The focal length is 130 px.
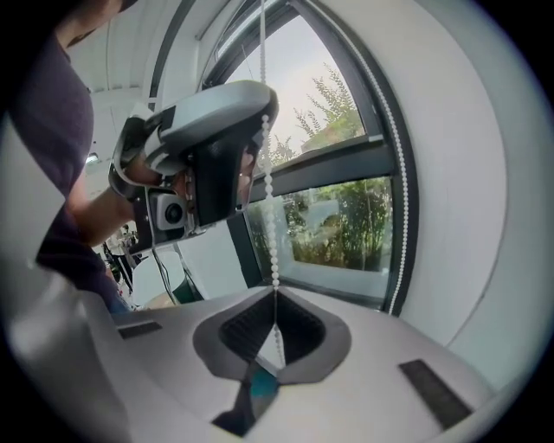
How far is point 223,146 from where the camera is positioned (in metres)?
0.102

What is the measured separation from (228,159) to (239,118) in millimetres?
40

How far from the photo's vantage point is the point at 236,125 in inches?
3.31

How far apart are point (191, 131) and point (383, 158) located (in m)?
0.355

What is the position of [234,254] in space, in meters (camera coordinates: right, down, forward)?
(-0.266, 0.190, 0.725)

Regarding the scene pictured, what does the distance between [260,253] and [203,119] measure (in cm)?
83.3

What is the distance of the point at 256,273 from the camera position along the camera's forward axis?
83.5cm

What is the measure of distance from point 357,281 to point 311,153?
62.7 cm

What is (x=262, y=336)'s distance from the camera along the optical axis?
6.7 cm

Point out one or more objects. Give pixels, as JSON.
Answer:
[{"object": "bead chain", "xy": [269, 215]}]

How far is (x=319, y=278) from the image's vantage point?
70.9cm

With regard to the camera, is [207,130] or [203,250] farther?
[203,250]

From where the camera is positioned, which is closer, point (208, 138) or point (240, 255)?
point (208, 138)

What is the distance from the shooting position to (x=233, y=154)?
10.7 centimetres

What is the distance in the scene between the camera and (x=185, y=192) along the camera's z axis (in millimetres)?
119

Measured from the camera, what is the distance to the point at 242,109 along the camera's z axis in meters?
0.074

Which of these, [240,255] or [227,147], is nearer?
[227,147]

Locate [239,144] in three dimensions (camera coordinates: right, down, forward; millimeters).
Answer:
(-36, -69, 103)
